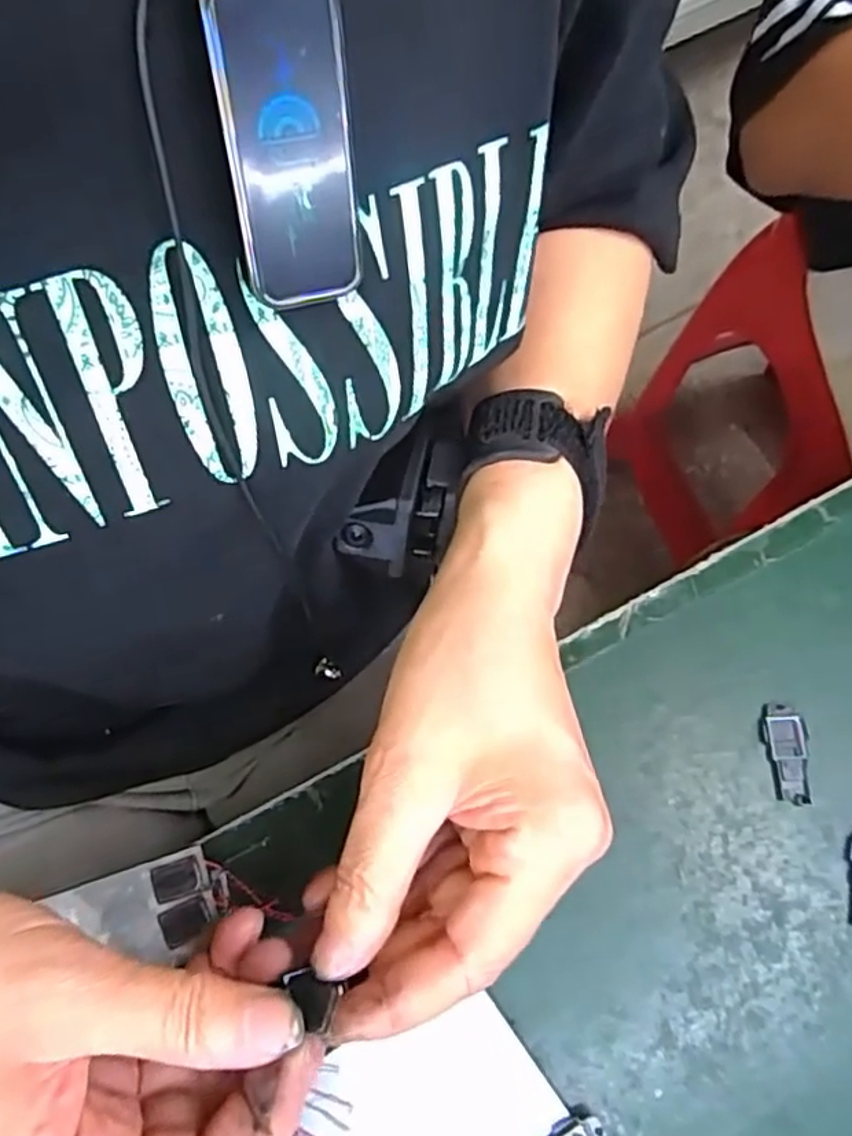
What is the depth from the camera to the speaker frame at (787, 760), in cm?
30.8
